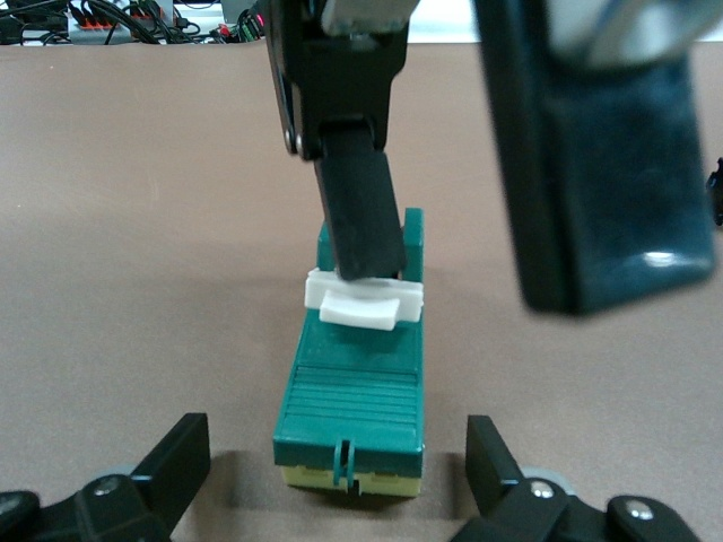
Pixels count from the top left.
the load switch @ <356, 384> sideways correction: 0.3 inches to the right.
